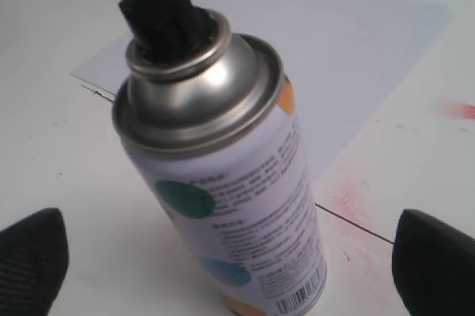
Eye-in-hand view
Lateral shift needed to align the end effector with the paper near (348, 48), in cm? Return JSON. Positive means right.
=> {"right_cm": 10.7}
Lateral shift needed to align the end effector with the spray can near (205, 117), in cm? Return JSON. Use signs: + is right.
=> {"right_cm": -0.7}
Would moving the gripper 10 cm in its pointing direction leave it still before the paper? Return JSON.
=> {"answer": true}
